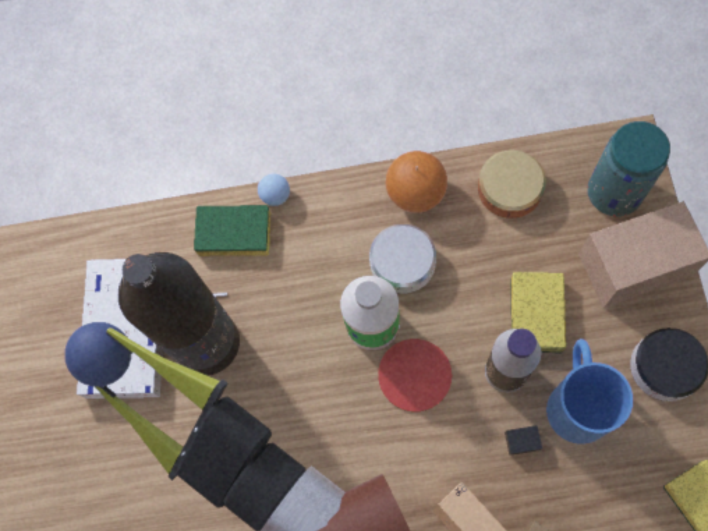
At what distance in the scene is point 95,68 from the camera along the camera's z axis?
7.335ft

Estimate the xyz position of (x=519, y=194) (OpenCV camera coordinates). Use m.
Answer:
(0.211, -0.091, 1.143)

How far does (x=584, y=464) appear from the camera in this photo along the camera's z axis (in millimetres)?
1068

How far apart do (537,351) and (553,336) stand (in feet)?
0.38

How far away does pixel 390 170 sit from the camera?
113.7 cm

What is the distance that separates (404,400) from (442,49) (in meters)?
1.31

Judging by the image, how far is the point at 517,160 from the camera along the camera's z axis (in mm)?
1157

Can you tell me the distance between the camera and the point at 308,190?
1.20m

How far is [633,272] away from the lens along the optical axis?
3.472ft

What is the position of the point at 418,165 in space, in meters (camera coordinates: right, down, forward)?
(0.081, -0.126, 1.122)

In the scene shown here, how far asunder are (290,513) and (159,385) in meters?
0.47

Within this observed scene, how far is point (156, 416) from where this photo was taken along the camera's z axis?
1.11 m

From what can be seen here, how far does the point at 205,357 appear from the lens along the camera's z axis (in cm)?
104.5

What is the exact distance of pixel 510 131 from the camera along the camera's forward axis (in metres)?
2.12

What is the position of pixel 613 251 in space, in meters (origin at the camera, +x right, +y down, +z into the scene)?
(0.310, -0.016, 1.068)
